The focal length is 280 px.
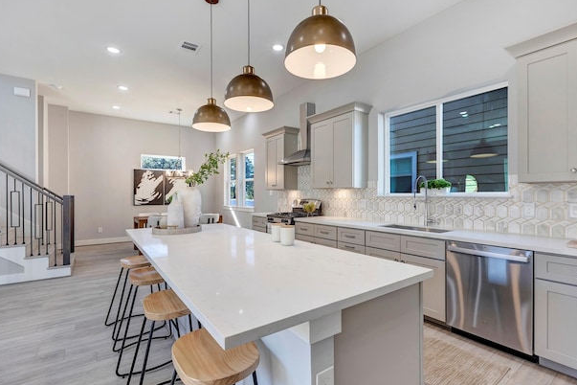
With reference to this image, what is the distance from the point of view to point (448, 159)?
321cm

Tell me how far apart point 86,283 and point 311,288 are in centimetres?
455

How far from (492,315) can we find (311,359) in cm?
206

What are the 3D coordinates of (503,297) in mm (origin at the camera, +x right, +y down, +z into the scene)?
(1687, 821, 2149)

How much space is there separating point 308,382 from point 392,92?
3559 millimetres

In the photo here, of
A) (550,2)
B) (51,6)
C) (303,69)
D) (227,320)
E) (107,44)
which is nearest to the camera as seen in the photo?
(227,320)

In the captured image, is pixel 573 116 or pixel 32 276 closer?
pixel 573 116

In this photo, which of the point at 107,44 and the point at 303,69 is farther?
the point at 107,44

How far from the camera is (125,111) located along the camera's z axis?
23.0 feet

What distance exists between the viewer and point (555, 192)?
234 cm

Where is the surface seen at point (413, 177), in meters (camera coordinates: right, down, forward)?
(1.63, -0.19, 3.57)

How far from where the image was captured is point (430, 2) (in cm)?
294

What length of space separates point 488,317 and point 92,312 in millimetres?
3996

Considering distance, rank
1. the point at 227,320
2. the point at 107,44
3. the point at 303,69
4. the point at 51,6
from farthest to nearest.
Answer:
the point at 107,44, the point at 51,6, the point at 303,69, the point at 227,320

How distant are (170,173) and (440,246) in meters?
7.44

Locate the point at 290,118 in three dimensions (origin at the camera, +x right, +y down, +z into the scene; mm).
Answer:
(40, -1468, 5485)

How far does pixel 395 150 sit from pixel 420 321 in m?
2.79

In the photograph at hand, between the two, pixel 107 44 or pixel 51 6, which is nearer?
pixel 51 6

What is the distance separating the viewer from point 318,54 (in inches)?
70.6

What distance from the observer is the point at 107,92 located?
565 cm

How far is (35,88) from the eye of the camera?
5097 mm

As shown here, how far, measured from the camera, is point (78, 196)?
7.12 metres

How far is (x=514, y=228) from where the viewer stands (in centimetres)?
255
